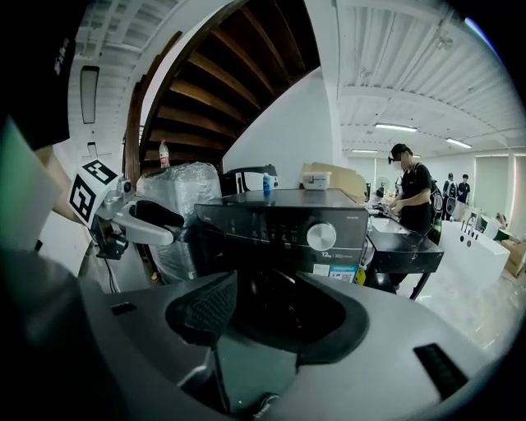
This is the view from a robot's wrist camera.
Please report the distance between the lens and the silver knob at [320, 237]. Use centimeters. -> 25.6 centimeters.
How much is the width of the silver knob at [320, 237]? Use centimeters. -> 6.6 centimeters.
